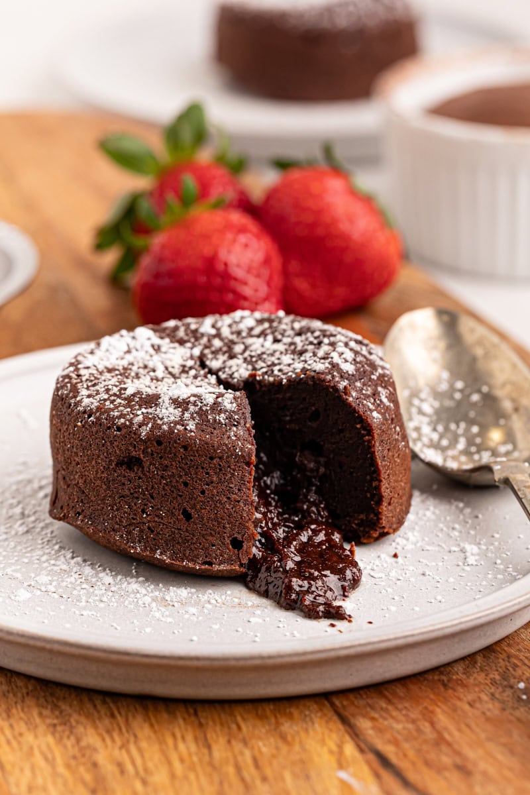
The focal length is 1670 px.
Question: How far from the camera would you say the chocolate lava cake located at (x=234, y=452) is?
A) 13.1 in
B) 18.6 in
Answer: A

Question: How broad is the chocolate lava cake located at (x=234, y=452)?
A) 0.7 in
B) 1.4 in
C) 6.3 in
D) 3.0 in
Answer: D

